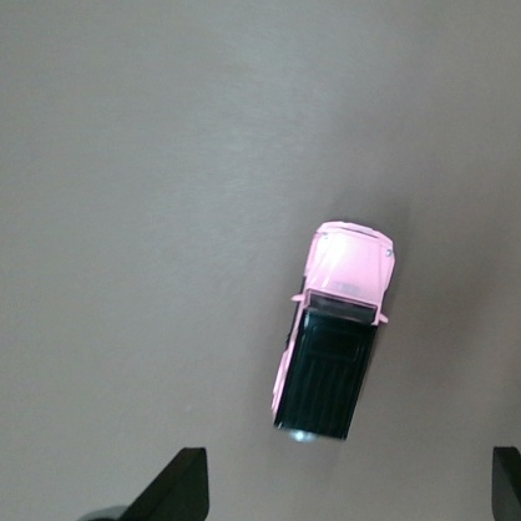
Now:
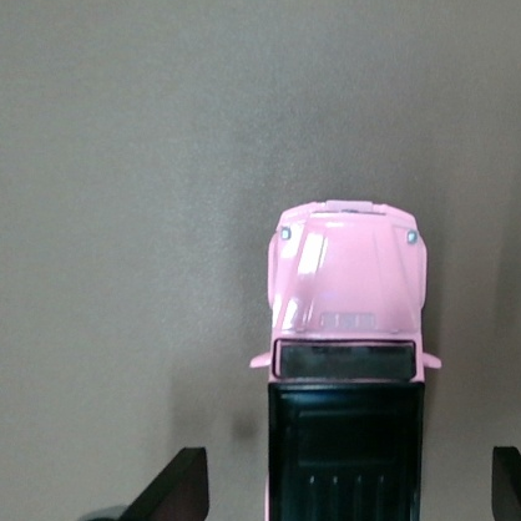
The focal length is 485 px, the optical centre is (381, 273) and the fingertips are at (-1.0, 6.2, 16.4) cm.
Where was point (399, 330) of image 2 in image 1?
[370, 299]
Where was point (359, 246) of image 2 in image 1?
[360, 252]
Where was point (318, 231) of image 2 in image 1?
[340, 239]
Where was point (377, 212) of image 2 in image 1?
[373, 235]
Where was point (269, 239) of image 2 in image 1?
[311, 233]
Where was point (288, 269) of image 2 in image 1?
[320, 255]
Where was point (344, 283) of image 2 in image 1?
[348, 269]
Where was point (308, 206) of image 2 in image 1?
[337, 223]
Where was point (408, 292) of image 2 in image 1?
[379, 281]
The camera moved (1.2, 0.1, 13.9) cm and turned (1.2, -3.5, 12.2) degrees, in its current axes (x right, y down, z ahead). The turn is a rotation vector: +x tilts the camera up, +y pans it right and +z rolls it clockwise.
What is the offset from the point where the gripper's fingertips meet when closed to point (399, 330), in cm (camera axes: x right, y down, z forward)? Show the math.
Same point in image 1: (370, 299)
Lens distortion: small, but the point shifts too little to triangulate reliably
Depth by eye ≈ 14.5 cm
Right of the camera = (x - centre x) * depth / focal length = (399 - 381) * 14.5 / 485 = 0.5 cm
Down from the camera = (y - centre y) * depth / focal length = (330 - 273) * 14.5 / 485 = 1.7 cm
From the fingertips = (right, down, depth) - fingertips = (0.5, 1.7, 14.5) - (-1.0, 6.2, 16.4) = (1.5, -4.5, -1.9) cm
Between the fingers? no
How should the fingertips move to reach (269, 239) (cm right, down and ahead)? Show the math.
Same point in image 1: (311, 233)
Lens distortion: small
Without the rotation = (311, 233) rotated by (-1.2, 3.5, -12.2) degrees = (335, 256)
Disparity in x = 335 - 269 = 66 px
Pixels from centre = 335 - 381 = -46 px
Depth = (focal length * move right - pixels from centre * move ahead) / disparity = (485 * 1.2 - (-46) * 13.9) / 66 = (582 - (-639.4)) / 66 = 1221.4 / 66 = 18.5 cm
Right of the camera = (x - centre x) * depth / focal length = (269 - 381) * 18.5 / 485 = -4.3 cm
Down from the camera = (y - centre y) * depth / focal length = (239 - 273) * 18.5 / 485 = -1.3 cm
From the fingertips = (right, down, depth) - fingertips = (-4.3, -1.3, 18.5) - (-1.0, 6.2, 16.4) = (-3.3, -7.5, 2.1) cm
Between the fingers? no
